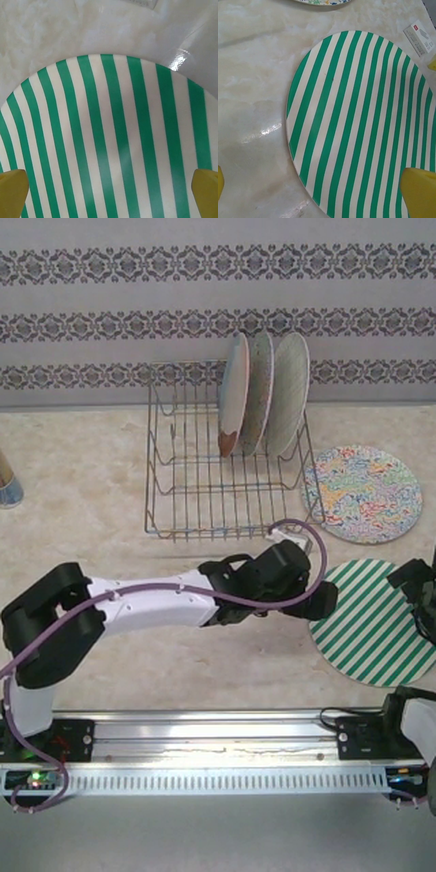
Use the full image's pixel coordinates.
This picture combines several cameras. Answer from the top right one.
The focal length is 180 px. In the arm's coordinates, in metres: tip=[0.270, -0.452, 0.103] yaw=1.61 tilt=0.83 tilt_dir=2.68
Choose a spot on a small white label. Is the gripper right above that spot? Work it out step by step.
Small white label: at (420, 38)
Spot straight below the gripper: (270, 166)
Error right in the image: about 0.233 m
Error up in the image: about 0.199 m
Image right, in the arm's axes = (cos(yaw), sin(yaw)) = (cos(1.61), sin(1.61)) = (-0.039, 0.999)
Image up, in the arm's axes = (-sin(yaw), cos(yaw)) = (-0.999, -0.039)
Move = error right * image right + error up * image up = 0.233 * (-0.039, 0.999) + 0.199 * (-0.999, -0.039) = (-0.208, 0.225) m
Target = tip + move = (0.270, -0.452) + (-0.208, 0.225) = (0.062, -0.227) m
Distance to move = sqrt((-0.208)^2 + 0.225^2) = 0.306 m
Lined up (within 0.02 m)? 0.306 >= 0.02, so no
